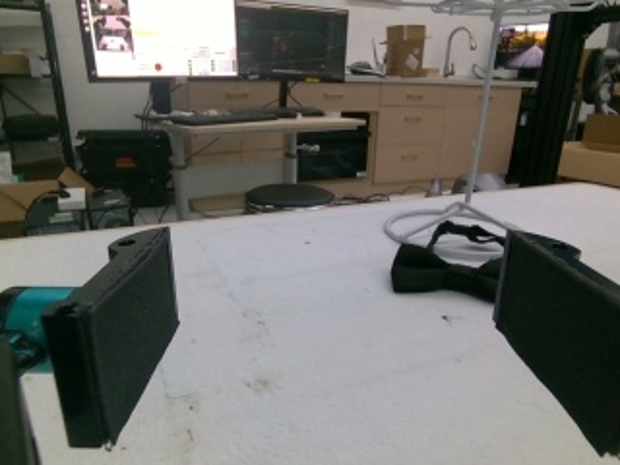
The camera sees the surface at (473, 76) at a depth of 3.46 m.
For the surface at (402, 20) versus the surface at (2, 181), the deeper object is the surface at (402, 20).
As far as I can tell, the surface at (6, 119) is 2.41 m from the camera.
